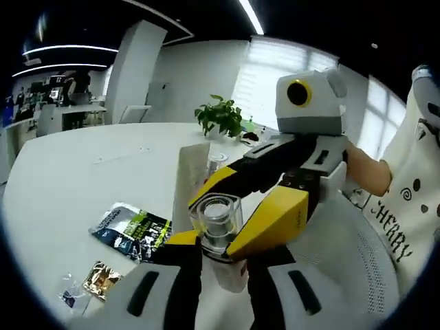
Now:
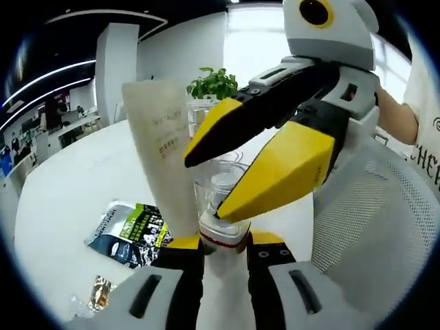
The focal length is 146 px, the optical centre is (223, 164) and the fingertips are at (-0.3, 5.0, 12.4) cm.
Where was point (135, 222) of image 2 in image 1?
[138, 225]
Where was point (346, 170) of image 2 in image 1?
[318, 214]
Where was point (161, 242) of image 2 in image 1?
[160, 243]
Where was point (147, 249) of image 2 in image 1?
[147, 247]
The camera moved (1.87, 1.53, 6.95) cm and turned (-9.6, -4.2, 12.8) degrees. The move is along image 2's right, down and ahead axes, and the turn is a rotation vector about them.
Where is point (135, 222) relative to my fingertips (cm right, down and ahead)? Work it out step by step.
Same point in image 1: (138, 225)
Lens distortion: too large to triangulate
Estimated depth: about 18.4 cm
Right of the camera: about -13.6 cm
Down from the camera: about 9.0 cm
Offset = (right, down, depth) - fingertips = (-13.6, 9.0, 18.4) - (-0.3, 5.0, 12.4) = (-13.3, 4.0, 6.0) cm
Between the fingers? no
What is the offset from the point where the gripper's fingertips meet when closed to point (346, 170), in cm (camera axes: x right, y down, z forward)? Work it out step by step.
Same point in image 1: (318, 214)
Lens distortion: too large to triangulate
Estimated depth: about 19.6 cm
Right of the camera: about 22.8 cm
Down from the camera: about 1.0 cm
Offset = (right, down, depth) - fingertips = (22.8, 1.0, 19.6) - (-0.3, 5.0, 12.4) = (23.1, -4.0, 7.2) cm
Between the fingers? no
